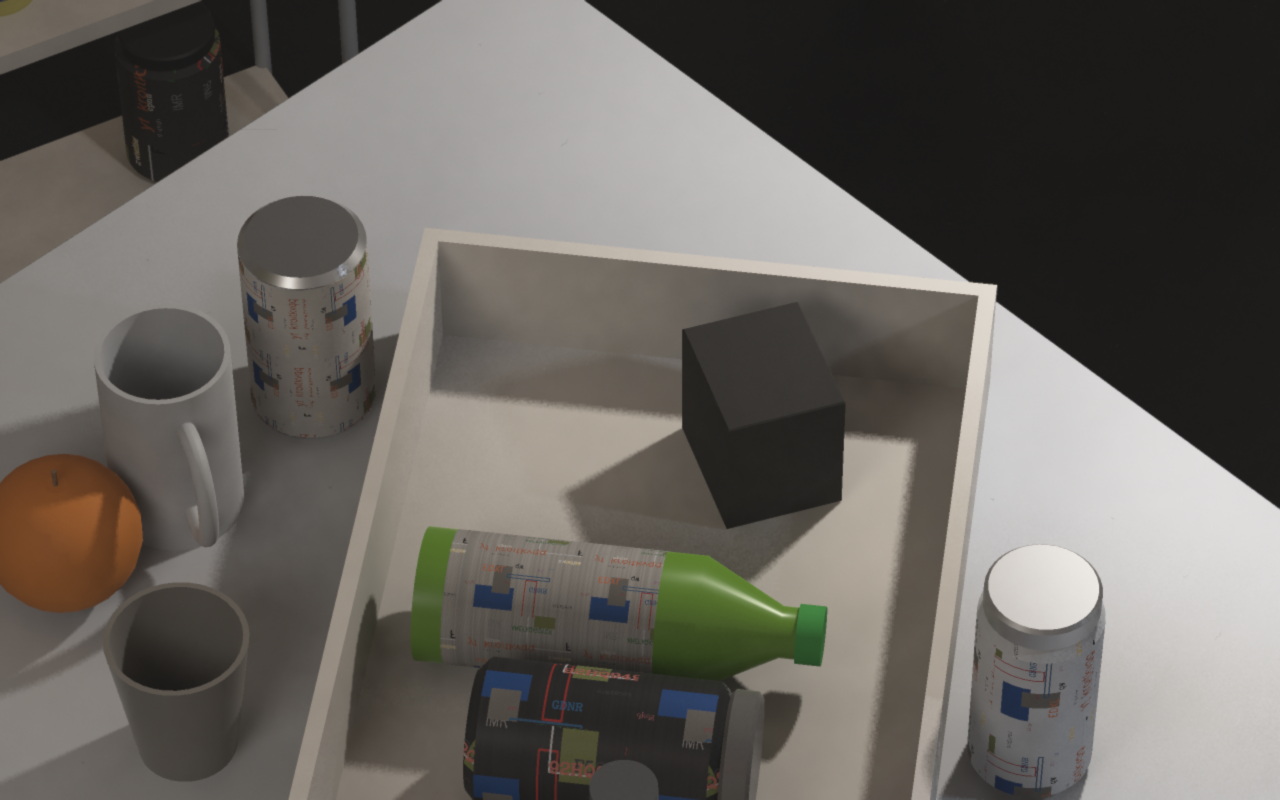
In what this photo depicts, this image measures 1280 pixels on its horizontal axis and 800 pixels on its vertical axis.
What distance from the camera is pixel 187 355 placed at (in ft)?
8.357

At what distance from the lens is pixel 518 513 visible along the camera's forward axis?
2574mm

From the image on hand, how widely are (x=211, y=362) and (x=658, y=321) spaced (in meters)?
0.244

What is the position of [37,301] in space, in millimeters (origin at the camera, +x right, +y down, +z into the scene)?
(-323, -53, 2680)

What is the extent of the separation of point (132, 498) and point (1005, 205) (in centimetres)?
160.2

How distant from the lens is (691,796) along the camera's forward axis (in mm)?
2392

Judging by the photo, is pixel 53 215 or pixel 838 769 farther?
pixel 53 215

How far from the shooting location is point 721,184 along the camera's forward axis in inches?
107.75

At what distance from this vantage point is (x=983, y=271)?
12.989ft

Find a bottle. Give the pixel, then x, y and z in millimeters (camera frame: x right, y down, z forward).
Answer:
(598, 608), at (-20, 102, 2452)

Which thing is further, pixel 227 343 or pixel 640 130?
pixel 640 130

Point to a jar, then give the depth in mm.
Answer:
(601, 722), 2394 mm

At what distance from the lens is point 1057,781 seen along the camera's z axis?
244.1cm

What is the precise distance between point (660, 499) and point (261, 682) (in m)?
0.232

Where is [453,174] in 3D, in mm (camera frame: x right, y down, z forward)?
(-102, -124, 2743)

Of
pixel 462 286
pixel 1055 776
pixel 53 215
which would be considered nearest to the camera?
pixel 1055 776

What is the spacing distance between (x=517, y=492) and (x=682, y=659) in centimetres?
17.5

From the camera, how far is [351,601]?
2.442m

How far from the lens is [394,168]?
2746mm
